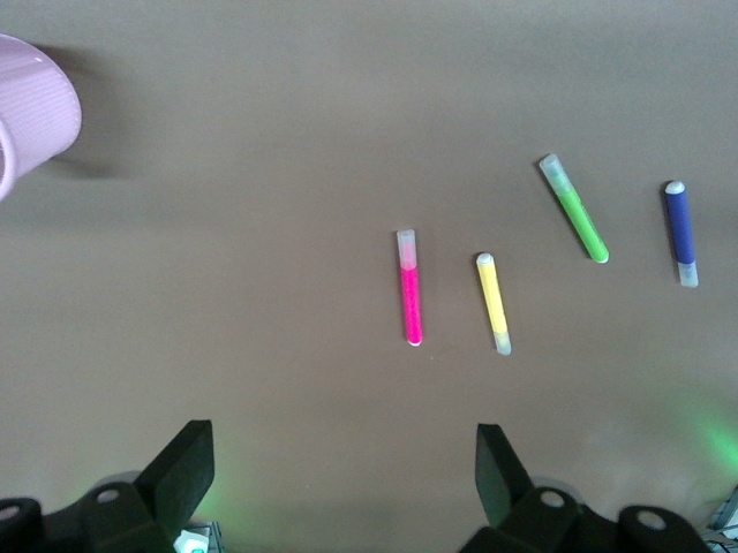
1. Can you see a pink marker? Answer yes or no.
yes
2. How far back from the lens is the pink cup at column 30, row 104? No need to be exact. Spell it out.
twenty-six centimetres
